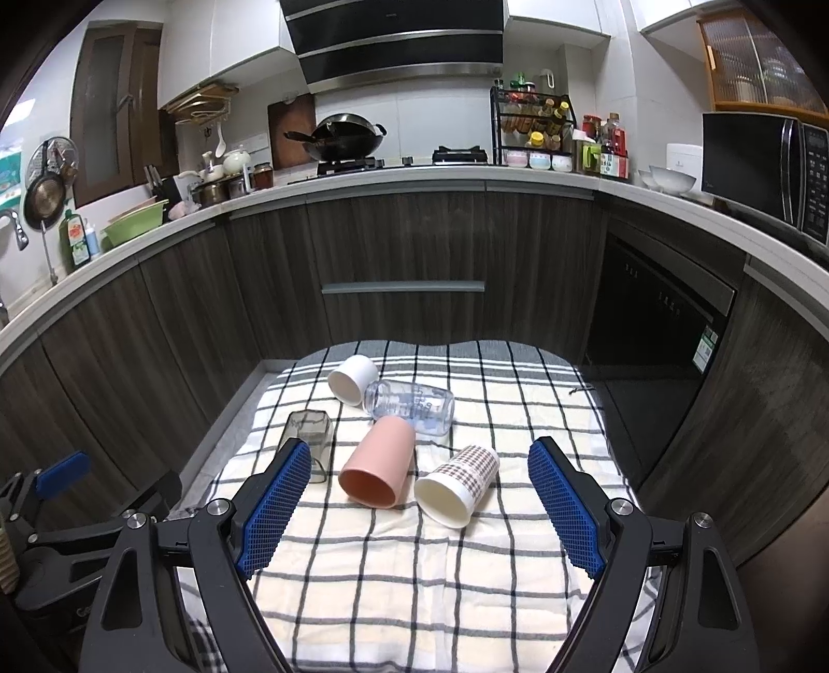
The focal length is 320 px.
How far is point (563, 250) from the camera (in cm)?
96.0
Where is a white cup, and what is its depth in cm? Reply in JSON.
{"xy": [352, 377], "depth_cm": 49.1}
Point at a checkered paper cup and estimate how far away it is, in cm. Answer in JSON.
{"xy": [450, 492], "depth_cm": 30.9}
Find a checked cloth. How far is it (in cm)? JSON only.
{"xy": [361, 587], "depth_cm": 27.3}
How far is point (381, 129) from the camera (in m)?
1.006
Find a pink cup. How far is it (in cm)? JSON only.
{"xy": [381, 478], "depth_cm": 32.7}
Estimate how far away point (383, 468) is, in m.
0.340
